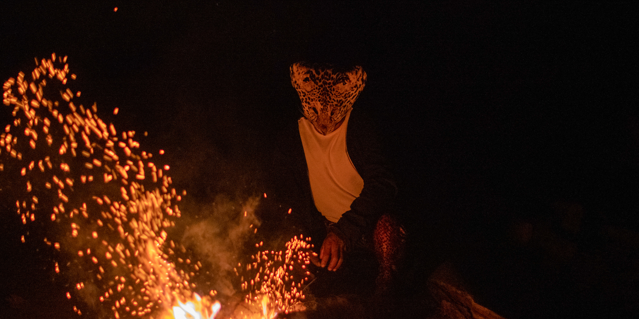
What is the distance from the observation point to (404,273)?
3.91 metres

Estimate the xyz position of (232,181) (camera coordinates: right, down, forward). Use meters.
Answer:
(-1.12, 0.28, 4.75)

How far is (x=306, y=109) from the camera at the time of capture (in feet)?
11.1

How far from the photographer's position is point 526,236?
391cm

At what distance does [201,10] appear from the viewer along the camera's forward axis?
13.5ft

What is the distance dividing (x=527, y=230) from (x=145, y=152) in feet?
14.4

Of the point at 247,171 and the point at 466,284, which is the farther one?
the point at 247,171

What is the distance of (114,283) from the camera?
13.5ft

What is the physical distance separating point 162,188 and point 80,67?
1.57 metres

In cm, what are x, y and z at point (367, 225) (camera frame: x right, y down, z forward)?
(46, 62, 344)

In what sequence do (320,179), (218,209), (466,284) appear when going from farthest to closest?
(218,209) → (320,179) → (466,284)

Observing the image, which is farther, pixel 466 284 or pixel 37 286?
pixel 37 286

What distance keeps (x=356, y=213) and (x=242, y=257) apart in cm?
171

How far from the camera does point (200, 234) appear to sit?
4.47m

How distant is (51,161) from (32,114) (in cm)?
59

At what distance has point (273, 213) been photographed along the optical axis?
14.0 feet

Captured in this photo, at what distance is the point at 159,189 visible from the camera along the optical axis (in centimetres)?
459

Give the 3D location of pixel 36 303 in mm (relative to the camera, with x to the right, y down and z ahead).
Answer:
(-2956, 1510, 3896)

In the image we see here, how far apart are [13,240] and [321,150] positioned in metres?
4.02

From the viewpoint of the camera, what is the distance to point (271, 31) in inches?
166

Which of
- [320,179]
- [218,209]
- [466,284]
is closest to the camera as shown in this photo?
[466,284]

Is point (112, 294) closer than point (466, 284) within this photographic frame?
No

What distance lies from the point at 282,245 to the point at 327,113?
1.74m
